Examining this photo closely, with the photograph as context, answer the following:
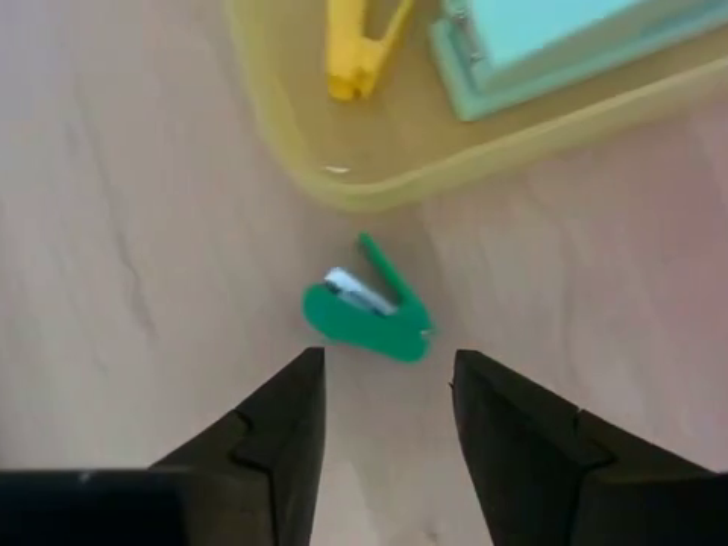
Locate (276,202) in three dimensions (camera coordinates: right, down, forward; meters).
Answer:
(-0.027, -0.022, 0.152)

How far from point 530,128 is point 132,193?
0.125 meters

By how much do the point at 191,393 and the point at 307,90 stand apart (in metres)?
0.101

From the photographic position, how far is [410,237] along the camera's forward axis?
0.501 ft

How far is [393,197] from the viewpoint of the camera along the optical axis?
0.500 feet

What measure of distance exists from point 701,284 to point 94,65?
7.95 inches

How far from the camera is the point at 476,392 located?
0.091 m

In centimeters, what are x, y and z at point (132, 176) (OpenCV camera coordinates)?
(-7.3, -3.0, 15.1)

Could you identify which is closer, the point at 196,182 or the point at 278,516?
the point at 278,516

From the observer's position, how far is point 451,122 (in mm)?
155

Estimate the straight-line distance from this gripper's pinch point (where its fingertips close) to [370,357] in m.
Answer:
0.041

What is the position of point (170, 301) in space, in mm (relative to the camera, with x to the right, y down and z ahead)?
(-60, 9, 149)

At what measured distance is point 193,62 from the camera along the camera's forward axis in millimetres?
153

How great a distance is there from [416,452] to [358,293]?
5.2 centimetres

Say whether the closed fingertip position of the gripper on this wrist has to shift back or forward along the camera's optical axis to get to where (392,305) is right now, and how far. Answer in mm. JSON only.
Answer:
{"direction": "forward", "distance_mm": 39}

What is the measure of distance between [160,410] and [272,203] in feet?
0.237

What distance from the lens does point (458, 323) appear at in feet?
0.498

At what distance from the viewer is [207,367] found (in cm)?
14.8

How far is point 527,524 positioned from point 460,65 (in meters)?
0.121

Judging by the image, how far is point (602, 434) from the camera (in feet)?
0.224

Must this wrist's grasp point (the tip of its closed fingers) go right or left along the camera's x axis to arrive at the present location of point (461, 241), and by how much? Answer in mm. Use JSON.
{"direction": "right", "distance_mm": 25}

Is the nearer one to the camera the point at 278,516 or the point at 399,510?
the point at 278,516

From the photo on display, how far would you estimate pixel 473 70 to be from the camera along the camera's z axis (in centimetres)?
13.6

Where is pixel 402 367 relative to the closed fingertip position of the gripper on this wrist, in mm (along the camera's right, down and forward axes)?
(7, 9, 41)
